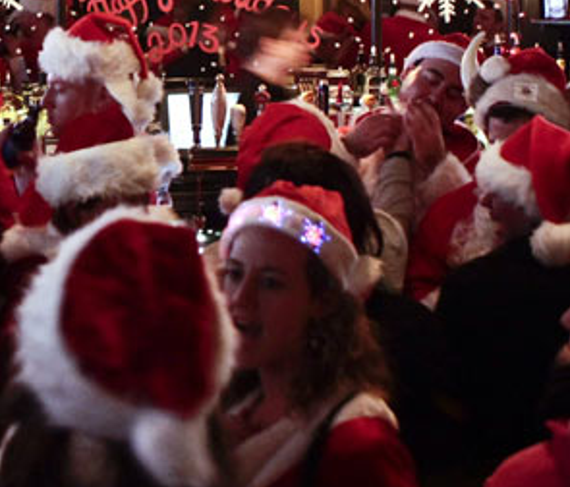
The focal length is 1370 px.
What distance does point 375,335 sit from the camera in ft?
8.52

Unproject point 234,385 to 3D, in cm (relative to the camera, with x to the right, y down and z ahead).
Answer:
(-8, 23, 222)

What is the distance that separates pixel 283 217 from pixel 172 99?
4.18m

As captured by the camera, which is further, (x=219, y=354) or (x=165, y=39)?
(x=165, y=39)

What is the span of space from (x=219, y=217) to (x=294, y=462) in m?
3.30

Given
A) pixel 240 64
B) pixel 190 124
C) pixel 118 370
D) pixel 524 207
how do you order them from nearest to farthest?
pixel 118 370
pixel 524 207
pixel 190 124
pixel 240 64

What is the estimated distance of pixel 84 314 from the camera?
4.65ft

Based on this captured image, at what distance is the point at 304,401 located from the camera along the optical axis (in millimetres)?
2081

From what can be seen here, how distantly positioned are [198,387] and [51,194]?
1990 millimetres

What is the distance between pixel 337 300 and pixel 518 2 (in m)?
6.17

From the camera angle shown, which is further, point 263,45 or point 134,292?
point 263,45

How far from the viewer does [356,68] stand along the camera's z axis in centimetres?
786

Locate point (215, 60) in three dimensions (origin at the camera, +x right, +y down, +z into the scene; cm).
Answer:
(-42, -109, 812)

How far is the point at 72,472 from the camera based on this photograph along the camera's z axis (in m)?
1.38

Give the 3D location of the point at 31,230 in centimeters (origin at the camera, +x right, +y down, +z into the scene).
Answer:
(-61, -3, 328)

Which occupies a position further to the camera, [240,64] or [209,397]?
[240,64]

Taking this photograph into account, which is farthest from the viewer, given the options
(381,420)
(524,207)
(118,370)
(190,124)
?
(190,124)

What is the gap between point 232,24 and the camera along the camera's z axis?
7922mm

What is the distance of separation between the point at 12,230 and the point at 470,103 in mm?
1796

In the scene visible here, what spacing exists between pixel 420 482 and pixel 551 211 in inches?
27.8

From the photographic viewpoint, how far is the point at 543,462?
183 centimetres

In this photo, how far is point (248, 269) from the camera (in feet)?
7.28

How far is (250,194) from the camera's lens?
2886 mm
